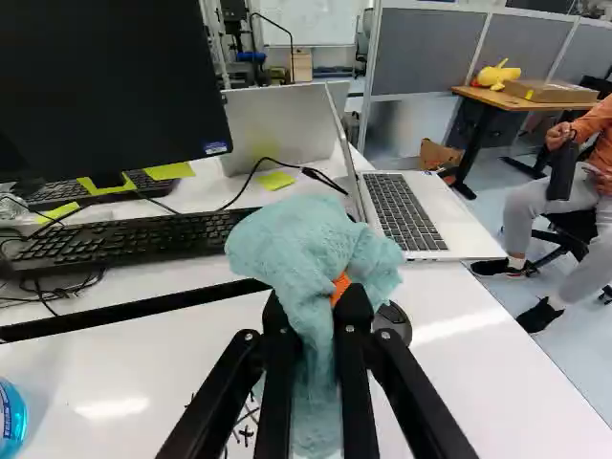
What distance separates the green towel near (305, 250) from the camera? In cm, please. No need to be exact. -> ~12 cm
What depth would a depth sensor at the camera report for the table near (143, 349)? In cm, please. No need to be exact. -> ~29 cm
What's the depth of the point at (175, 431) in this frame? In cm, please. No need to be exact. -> ~8 cm
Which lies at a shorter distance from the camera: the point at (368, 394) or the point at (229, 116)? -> the point at (368, 394)
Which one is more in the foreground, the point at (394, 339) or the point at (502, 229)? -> the point at (394, 339)
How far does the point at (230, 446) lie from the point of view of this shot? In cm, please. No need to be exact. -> ~22 cm
